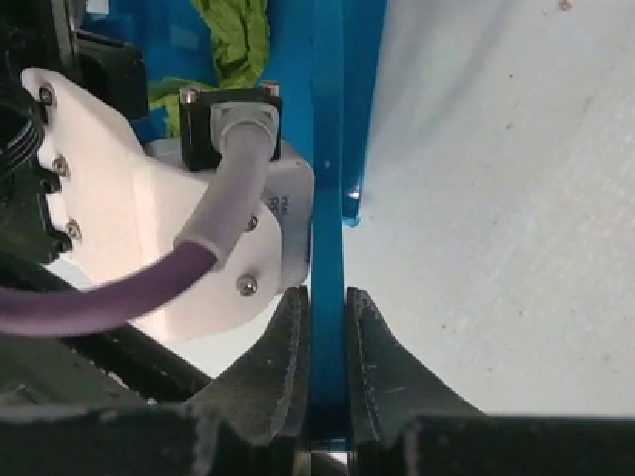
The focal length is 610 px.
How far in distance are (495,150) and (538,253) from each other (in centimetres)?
4.7

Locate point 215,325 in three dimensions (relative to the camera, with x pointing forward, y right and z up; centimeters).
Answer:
(16.2, -2.8, -2.3)

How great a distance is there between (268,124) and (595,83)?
0.138 m

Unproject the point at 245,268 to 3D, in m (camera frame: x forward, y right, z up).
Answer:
(0.157, -0.019, -0.007)

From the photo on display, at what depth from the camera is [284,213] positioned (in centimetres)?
15.7

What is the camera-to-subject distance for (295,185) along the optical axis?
0.156 m

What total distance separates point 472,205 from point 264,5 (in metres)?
0.117

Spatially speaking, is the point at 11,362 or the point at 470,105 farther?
the point at 11,362

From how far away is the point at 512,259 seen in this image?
0.818ft

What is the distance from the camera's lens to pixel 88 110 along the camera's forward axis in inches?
5.62

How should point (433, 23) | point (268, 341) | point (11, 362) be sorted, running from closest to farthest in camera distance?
1. point (268, 341)
2. point (433, 23)
3. point (11, 362)

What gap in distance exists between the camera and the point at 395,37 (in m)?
0.234

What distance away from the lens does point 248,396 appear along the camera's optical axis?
0.270 feet

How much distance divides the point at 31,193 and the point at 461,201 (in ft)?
0.526

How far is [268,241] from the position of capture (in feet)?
0.505

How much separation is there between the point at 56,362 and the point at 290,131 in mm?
231

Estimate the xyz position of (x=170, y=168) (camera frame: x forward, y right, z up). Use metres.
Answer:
(0.136, -0.034, 0.016)

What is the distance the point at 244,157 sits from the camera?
12.4 cm

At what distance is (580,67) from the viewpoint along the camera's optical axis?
0.213 metres

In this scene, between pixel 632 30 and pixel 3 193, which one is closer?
pixel 3 193

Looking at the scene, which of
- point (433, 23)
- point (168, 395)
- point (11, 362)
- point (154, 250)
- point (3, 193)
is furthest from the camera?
point (11, 362)

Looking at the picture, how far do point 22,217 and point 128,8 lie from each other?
12.2 centimetres

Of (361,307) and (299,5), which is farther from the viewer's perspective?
(299,5)
